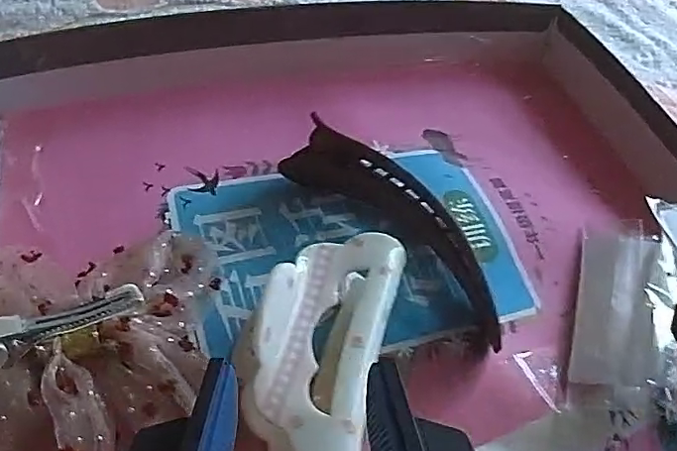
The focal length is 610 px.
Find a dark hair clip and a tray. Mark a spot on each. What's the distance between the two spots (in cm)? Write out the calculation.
Dark hair clip: pixel (329, 162), depth ~ 21.4 cm
Tray: pixel (64, 139), depth ~ 23.9 cm
Difference in the image plane ~ 10.9 cm
Depth difference = 23.9 - 21.4 = 2.5 cm
Straight-line distance = sqrt(difference in the image plane**2 + depth difference**2) = sqrt(10.9**2 + 2.5**2) = 11.2 cm
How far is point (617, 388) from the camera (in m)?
0.18
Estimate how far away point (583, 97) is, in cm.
29.1
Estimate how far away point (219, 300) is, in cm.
19.7
